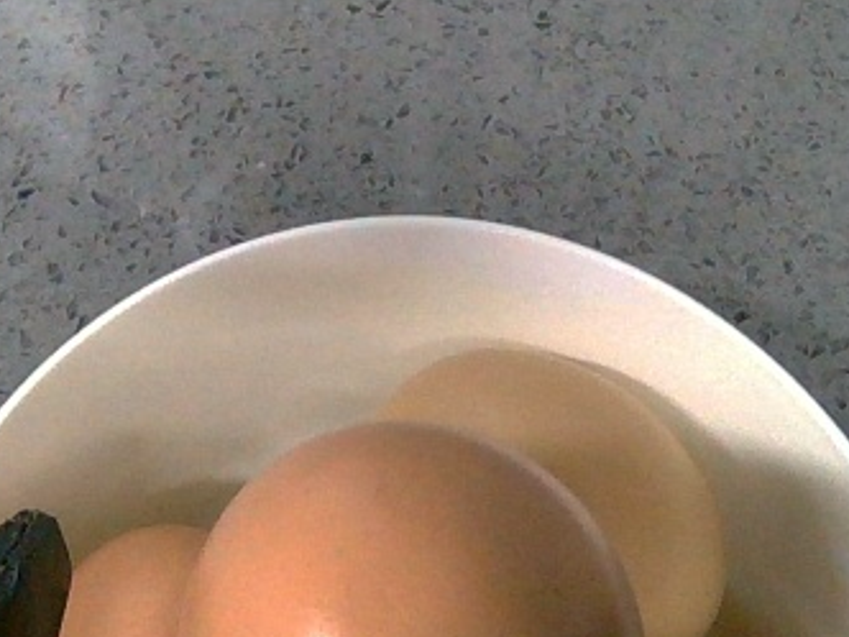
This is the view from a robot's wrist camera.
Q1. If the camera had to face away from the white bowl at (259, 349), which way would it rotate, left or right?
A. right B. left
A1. A

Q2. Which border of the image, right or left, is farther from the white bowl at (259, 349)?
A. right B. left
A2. A

